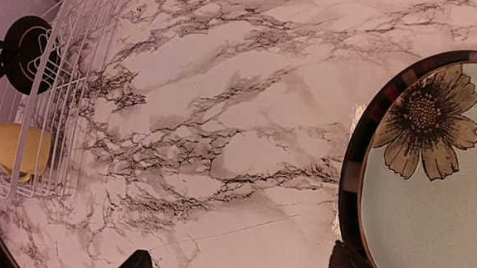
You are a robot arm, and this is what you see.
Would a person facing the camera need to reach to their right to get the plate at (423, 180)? no
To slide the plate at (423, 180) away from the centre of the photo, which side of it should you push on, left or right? left
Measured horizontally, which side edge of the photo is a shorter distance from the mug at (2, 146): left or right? left
